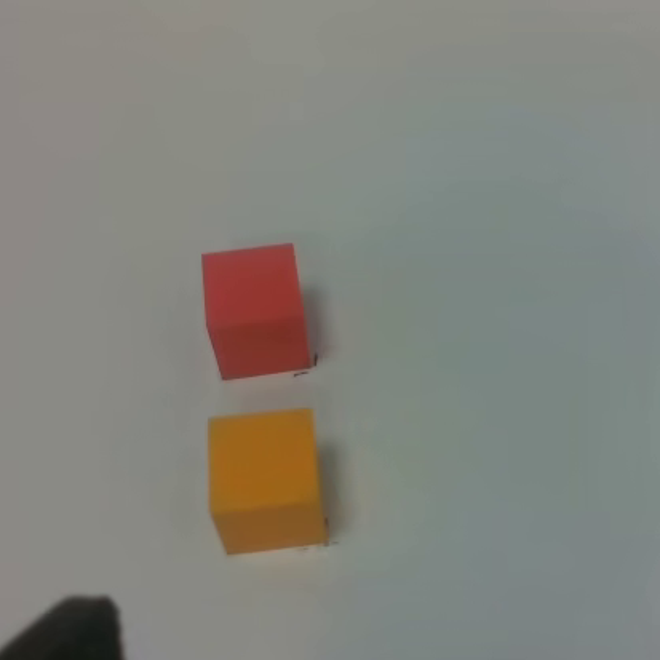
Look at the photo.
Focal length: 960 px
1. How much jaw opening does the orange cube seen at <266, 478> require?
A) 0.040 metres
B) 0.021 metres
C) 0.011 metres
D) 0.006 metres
A
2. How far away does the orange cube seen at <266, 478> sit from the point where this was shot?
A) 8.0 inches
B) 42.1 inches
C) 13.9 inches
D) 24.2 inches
C
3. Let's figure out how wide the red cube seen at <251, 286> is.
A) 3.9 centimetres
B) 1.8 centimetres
A
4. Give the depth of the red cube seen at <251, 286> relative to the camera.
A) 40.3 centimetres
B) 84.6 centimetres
A
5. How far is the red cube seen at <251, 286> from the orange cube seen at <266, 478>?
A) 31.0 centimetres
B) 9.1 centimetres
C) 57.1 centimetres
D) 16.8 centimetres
B
